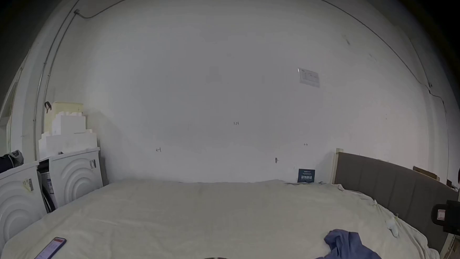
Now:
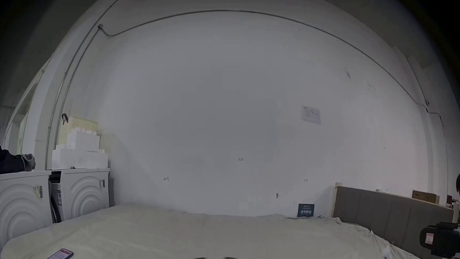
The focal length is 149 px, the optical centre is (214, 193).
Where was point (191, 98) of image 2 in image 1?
[178, 64]
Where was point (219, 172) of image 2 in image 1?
[213, 138]
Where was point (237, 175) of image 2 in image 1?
[232, 140]
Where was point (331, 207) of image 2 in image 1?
[332, 173]
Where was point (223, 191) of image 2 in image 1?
[219, 158]
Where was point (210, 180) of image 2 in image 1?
[204, 147]
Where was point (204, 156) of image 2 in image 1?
[196, 122]
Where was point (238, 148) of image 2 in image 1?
[232, 112]
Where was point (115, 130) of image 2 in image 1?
[101, 107]
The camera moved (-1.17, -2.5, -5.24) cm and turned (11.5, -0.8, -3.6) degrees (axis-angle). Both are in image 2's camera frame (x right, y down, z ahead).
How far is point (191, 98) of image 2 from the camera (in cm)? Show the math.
Same point in image 1: (178, 64)
Lens distortion: too large to triangulate
Depth ≈ 116.9 cm
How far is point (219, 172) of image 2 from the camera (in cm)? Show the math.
Same point in image 1: (213, 138)
Lens distortion: small
Without the rotation = (213, 138) rotated by (-11.5, 0.8, 3.6) degrees = (217, 170)
Shift in x = 217 − 219 = -2 px, too small to triangulate
Depth ≈ 123.6 cm
